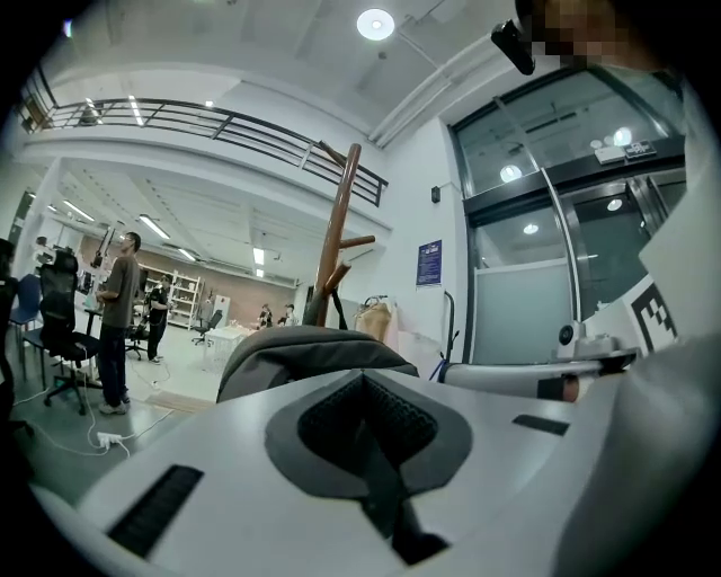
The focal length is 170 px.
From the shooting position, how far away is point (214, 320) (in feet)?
13.01

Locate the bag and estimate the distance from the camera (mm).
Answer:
(303, 347), 191 mm

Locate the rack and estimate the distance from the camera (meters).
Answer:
(337, 224), 0.341 meters

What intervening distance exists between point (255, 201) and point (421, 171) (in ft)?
7.18

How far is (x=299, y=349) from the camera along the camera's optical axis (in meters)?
0.18

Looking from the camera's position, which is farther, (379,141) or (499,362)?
(379,141)

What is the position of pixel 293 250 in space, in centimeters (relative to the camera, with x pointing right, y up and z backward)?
(-156.0, 86.8, -374.1)

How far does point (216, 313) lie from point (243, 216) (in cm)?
357.6

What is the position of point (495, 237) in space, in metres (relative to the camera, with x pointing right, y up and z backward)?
(1.426, 0.543, -1.496)

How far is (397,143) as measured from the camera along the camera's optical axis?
8.992 ft

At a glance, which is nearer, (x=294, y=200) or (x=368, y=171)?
(x=294, y=200)

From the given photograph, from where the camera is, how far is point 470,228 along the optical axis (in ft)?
5.39

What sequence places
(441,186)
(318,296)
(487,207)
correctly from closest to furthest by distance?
(318,296) < (487,207) < (441,186)

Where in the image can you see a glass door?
(542, 282)

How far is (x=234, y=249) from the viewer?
12.524ft

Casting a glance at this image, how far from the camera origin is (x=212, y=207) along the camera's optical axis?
6.970 ft

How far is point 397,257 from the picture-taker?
2.14 meters

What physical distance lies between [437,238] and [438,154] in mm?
1290

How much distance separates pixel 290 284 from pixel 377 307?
518.1 centimetres

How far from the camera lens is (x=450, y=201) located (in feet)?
5.20
